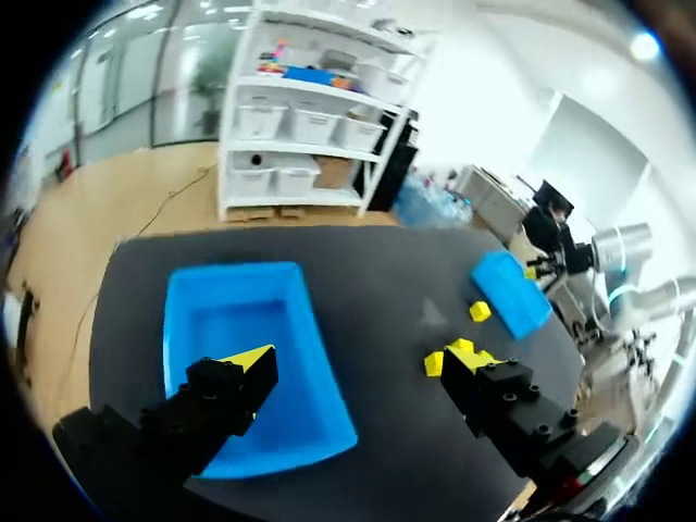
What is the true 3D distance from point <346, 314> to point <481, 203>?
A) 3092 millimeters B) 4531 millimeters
A
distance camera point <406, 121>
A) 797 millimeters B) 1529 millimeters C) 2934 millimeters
B
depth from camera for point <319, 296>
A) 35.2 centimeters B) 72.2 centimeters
A
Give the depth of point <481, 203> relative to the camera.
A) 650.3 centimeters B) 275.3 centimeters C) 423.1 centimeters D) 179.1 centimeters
B
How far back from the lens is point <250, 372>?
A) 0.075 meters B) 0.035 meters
A
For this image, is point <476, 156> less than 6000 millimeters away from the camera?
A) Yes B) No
A
